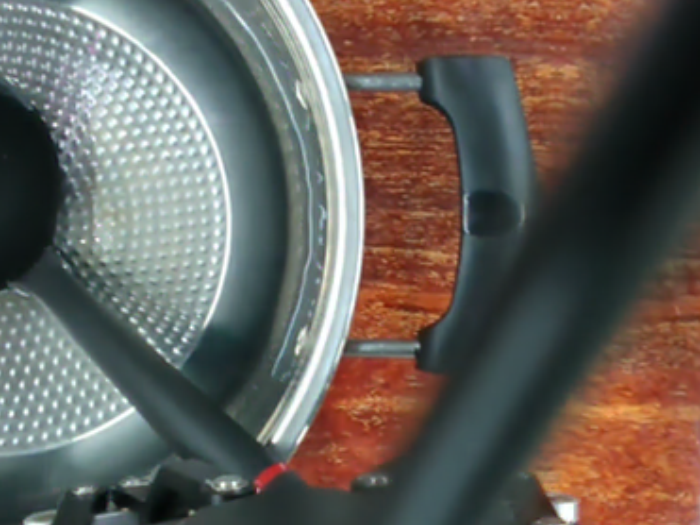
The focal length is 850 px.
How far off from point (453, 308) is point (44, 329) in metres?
0.176

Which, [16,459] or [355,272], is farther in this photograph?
[16,459]

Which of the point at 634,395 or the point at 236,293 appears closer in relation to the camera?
the point at 236,293

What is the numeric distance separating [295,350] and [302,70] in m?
0.098

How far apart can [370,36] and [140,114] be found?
10.9 cm

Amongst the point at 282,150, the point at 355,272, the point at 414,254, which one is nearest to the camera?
the point at 355,272

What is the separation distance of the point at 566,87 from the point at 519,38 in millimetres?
31

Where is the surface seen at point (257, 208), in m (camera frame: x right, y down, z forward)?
(-0.039, -0.023, 0.355)

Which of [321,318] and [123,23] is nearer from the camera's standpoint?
[321,318]

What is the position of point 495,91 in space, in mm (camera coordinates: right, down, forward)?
(47, -56, 281)

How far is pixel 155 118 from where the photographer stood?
1.169 ft

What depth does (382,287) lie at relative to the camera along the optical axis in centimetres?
38.5

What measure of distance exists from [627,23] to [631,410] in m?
0.177

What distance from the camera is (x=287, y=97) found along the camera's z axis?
31.6cm

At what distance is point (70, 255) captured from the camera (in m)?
0.353

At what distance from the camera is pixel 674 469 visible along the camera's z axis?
0.401 m

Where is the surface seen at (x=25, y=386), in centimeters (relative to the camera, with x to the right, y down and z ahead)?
(-13.5, 5.1, 35.0)

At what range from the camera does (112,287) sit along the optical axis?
1.165 ft

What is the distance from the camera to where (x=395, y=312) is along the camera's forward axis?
0.386 m

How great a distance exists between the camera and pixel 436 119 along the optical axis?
38.8 cm

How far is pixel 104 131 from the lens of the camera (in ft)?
1.163

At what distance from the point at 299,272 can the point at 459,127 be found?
8.9 cm

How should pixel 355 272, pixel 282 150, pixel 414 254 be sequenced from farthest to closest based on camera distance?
pixel 414 254
pixel 282 150
pixel 355 272
